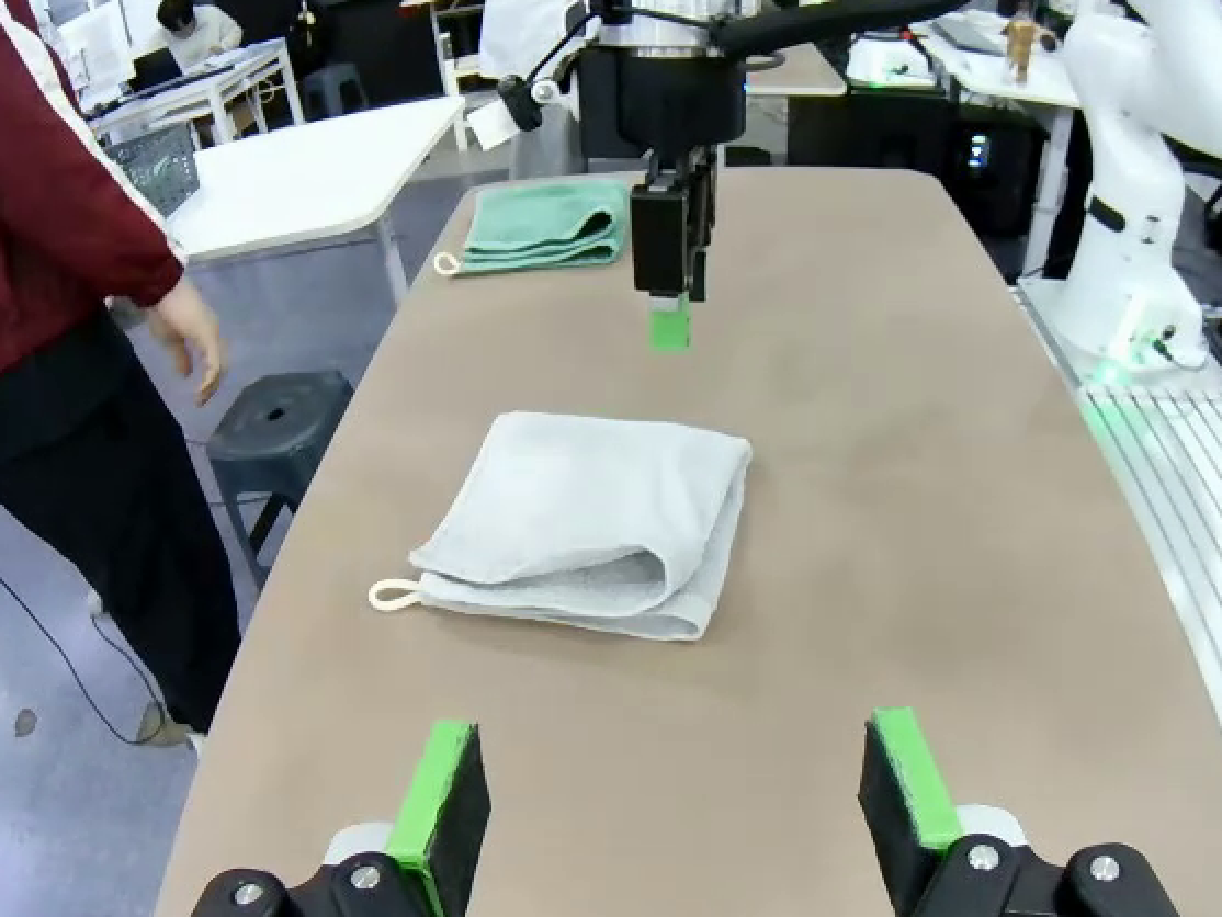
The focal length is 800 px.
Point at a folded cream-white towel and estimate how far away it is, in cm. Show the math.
Position in the image: (580, 529)
Endpoints: (454, 501), (734, 541)
Span in pixels = √((734 − 454)² + (541 − 501)²) = 283 px
Actual span ≈ 19.3 cm
Depth = focal length × actual span ÷ span in pixels = 800 × 19.3 ÷ 283 = 54.6 cm
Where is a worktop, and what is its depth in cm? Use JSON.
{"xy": [896, 643], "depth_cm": 43.9}
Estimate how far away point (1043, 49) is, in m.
1.952
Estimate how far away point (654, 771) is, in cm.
39.3
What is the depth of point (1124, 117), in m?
0.681
